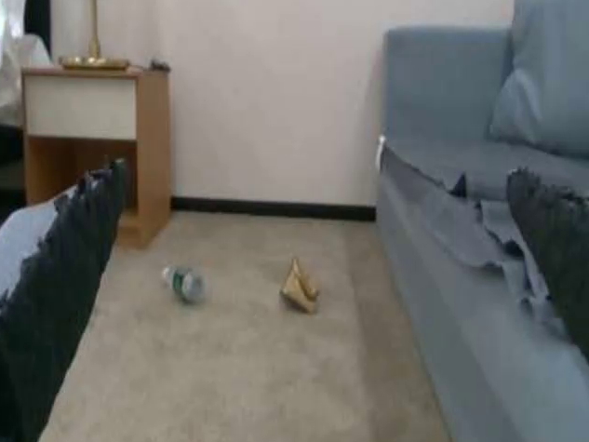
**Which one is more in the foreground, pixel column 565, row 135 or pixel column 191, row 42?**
Pixel column 565, row 135 is nearer the lens.

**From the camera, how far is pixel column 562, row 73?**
Roughly 1.28 m.

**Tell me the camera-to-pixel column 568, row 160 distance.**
Roughly 1.18 m.

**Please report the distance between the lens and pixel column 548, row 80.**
Approximately 1.32 m.

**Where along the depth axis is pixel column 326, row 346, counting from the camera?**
Depth: 1.07 m.

